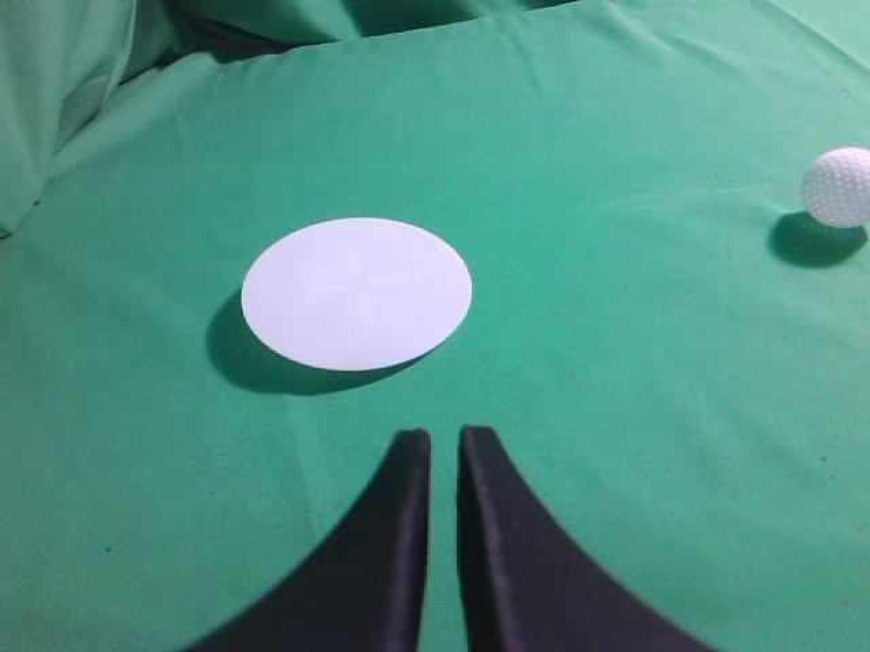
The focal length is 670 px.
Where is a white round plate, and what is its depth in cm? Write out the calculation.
Pixel: (356, 292)
Edges: (241, 294), (472, 294)
Span in pixels = 472 - 241 = 231 px
True span ≈ 11.9 cm
Distance = focal length · true span / span in pixels = 670 · 11.9 / 231 = 34.5 cm
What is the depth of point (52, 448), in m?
0.297
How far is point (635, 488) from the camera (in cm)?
24.9
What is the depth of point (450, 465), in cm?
26.6
